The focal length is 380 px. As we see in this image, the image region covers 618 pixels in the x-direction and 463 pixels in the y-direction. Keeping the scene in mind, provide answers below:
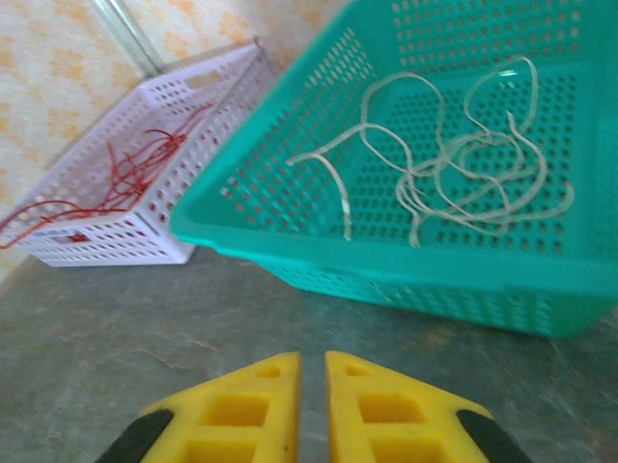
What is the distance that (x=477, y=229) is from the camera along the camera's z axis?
257 millimetres

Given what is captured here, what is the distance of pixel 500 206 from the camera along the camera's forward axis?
27.1 centimetres

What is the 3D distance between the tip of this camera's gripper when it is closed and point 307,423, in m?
0.154

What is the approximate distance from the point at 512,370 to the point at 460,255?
0.351 ft

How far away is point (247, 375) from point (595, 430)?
0.597ft

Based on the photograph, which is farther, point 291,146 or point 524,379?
point 291,146

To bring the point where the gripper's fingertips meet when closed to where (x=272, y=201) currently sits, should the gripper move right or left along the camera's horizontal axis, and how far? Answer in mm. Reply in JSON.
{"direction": "left", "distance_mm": 32}

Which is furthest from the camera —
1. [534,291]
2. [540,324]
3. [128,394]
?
[128,394]

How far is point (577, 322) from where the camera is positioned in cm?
17.3

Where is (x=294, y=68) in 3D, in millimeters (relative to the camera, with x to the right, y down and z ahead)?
(-16, -141, 330)

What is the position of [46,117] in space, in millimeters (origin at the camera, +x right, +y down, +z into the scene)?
(-415, -174, 583)

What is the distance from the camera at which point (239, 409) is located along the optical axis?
71 mm

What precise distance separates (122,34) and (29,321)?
19.55 inches

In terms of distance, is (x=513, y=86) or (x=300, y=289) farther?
(x=513, y=86)

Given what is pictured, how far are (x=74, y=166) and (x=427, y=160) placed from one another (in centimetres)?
46.5

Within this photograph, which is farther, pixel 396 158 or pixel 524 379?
pixel 396 158

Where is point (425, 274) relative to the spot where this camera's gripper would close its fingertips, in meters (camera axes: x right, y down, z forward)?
(0.041, -0.018, 0.045)

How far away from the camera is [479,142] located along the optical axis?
1.056 feet

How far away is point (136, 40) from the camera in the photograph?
0.664m

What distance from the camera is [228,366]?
0.899 ft

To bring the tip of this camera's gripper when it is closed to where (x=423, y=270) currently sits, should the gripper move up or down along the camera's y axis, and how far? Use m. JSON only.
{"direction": "up", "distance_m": 0.020}

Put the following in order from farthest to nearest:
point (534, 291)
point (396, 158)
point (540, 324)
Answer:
point (396, 158) → point (540, 324) → point (534, 291)

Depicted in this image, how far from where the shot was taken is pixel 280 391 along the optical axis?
7.0 centimetres

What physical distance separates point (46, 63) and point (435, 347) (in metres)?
0.681

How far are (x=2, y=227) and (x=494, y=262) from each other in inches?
19.78

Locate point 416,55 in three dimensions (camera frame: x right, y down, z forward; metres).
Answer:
(0.114, -0.191, 0.413)

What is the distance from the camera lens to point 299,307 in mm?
285
